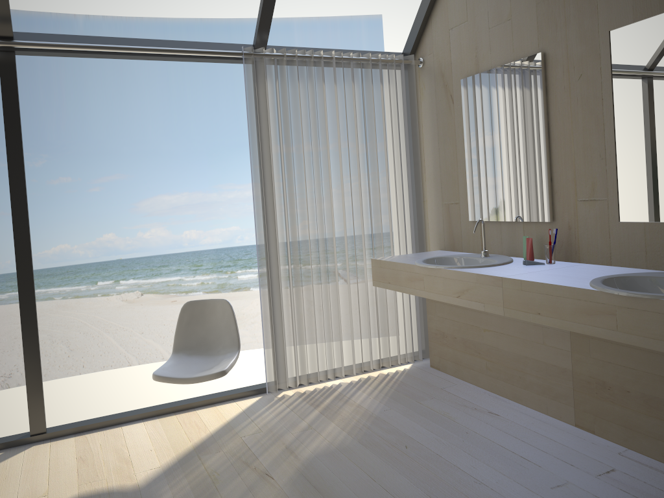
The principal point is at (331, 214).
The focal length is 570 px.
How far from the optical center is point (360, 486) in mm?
2334

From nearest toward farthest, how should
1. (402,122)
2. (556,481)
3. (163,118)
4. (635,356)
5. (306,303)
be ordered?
(556,481), (635,356), (306,303), (402,122), (163,118)

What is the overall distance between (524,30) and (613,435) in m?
2.04

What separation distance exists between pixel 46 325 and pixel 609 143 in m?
12.4

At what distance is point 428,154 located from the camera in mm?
3918

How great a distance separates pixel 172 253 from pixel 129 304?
145cm

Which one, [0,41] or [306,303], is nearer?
[0,41]

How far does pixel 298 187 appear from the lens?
3558 millimetres

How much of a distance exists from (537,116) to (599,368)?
50.1 inches

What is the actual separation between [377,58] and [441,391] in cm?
213

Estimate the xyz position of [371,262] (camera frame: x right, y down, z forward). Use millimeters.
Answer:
(254, 304, 3657)

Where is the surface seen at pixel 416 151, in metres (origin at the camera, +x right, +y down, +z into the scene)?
(0.57, -0.43, 3.89)

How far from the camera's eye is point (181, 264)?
13282mm

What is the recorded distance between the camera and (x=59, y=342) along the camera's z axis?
40.5 ft

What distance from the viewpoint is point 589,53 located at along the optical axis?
8.84 feet

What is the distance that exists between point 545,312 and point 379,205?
1.59m

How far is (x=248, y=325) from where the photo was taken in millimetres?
13682

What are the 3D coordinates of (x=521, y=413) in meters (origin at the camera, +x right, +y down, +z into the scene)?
(0.98, 1.03, 2.97)

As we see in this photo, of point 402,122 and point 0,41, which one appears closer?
point 0,41

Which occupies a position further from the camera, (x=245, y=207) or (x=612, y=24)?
(x=245, y=207)

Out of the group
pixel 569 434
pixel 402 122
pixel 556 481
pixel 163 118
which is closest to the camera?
pixel 556 481

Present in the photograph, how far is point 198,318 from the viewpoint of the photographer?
3.11m

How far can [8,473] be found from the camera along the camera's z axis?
268 cm
